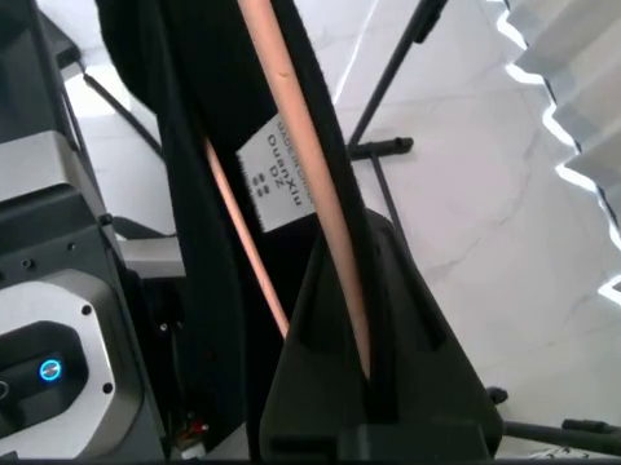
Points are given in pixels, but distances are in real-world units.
The distance separating the spot at pixel (516, 116) and the spot at pixel (118, 132) is roughly 119 cm.
The spot at pixel (553, 249) appears at a camera distance of 121 cm.
The spot at pixel (531, 92) sits 139 cm from the camera.
From where the picture was taken, the spot at pixel (128, 317) is about 33 cm away.
Between the spot at pixel (135, 300) and the spot at pixel (118, 132), the one lying at greater depth is the spot at pixel (118, 132).
From where the picture was taken, the spot at pixel (516, 116) is about 135 cm away.
The z-distance from the camera to the spot at pixel (597, 260) is 122 cm.
